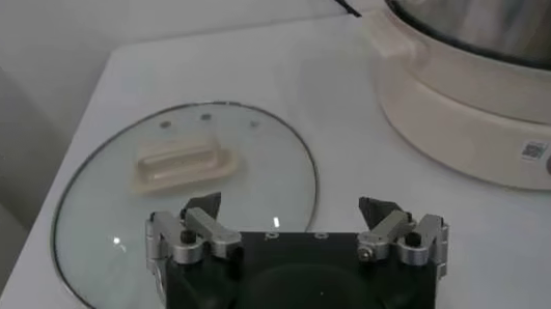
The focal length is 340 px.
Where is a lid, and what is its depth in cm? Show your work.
Location: (269, 189)
Opposite edges: (55, 264), (298, 135)
Apparent size = √((298 − 55)² + (264 − 135)²) = 275 px
Real size ≈ 27.7 cm
Distance from the camera = focal length × real size ÷ apparent size = 340 × 27.7 ÷ 275 = 34.2 cm
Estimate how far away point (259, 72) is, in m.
0.537
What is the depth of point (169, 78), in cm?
53.9
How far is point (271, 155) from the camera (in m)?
0.394
